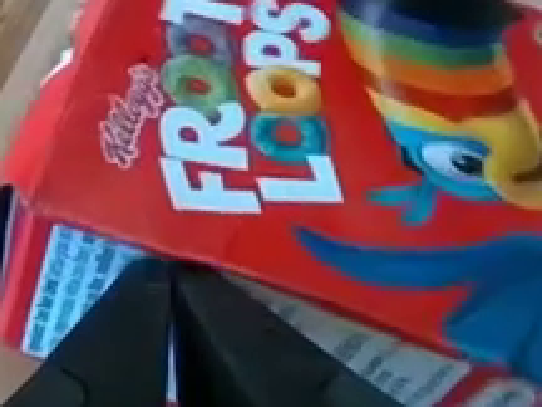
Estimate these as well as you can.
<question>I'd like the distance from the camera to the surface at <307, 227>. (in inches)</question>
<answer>4.0 in.</answer>
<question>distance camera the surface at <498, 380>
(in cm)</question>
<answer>10.0 cm.</answer>
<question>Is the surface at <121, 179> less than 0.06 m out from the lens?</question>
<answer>No.</answer>
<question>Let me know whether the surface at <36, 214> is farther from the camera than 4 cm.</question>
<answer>Yes.</answer>
